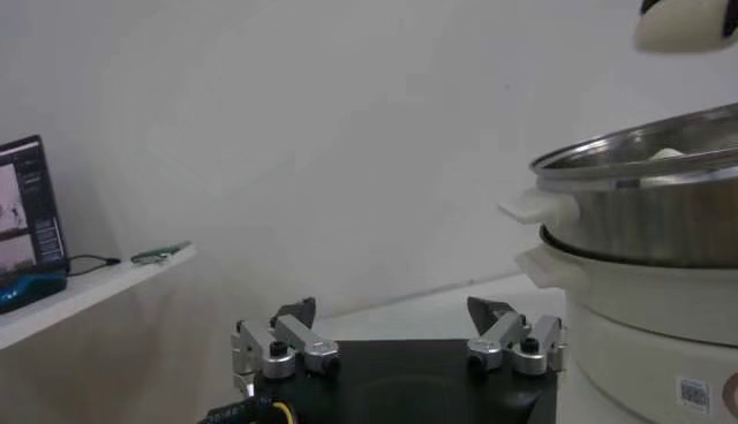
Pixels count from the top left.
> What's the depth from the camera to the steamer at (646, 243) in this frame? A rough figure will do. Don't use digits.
twenty-six centimetres
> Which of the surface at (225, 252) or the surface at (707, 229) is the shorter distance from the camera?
the surface at (707, 229)
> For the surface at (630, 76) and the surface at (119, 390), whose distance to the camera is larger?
the surface at (119, 390)
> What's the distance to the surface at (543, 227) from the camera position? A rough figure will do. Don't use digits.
forty centimetres
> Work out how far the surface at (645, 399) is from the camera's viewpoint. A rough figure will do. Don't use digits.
thirty centimetres
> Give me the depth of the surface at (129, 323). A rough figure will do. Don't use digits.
seventy-nine centimetres
